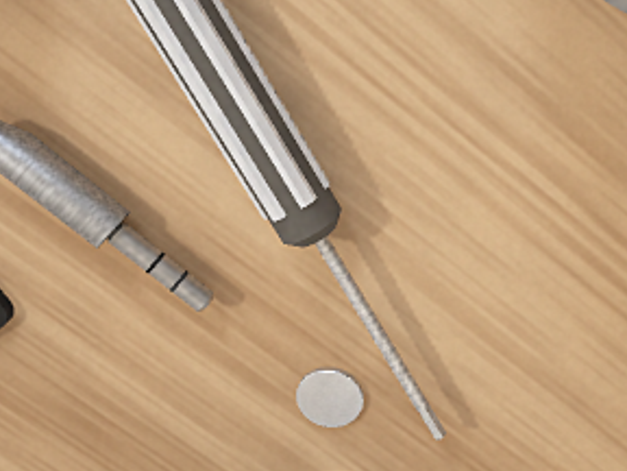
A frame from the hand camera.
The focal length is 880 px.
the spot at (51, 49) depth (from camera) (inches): 8.7
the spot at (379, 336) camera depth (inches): 8.9
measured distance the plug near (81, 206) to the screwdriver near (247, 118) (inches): 2.0
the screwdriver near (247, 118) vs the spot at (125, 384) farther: spot at (125, 384)
